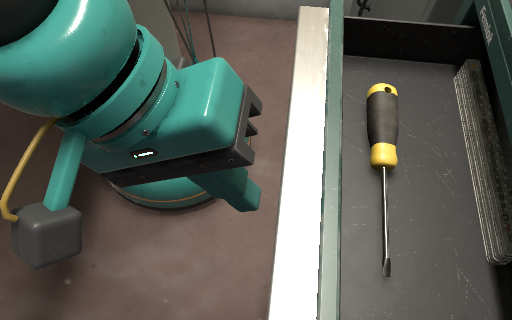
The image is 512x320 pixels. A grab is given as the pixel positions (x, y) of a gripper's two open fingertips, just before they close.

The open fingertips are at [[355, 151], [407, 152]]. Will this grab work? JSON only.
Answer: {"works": true}

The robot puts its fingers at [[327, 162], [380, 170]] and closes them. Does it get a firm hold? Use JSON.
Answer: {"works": false, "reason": "finger_hits_object"}

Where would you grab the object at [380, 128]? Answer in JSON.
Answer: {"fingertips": [[359, 174], [405, 178]]}

